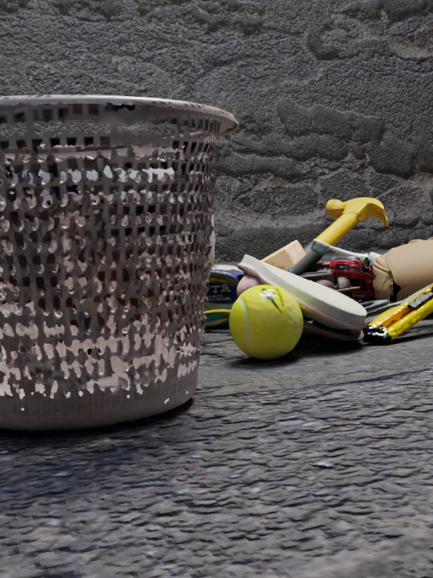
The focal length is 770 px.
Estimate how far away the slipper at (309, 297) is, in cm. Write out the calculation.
Edges: (237, 265), (366, 318)
True size across the line of sight ≈ 14.8 cm
Apparent size = sqrt((366 - 237)^2 + (318 - 265)^2) = 139 px
Distance = focal length * true size / apparent size = 770 * 14.8 / 139 = 82.0 cm
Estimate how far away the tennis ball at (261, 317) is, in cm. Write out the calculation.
Edges: (266, 284), (266, 359)
True size across the line of sight ≈ 6.6 cm
Apparent size = 359 - 284 = 75 px
Distance = focal length * true size / apparent size = 770 * 6.6 / 75 = 67.8 cm
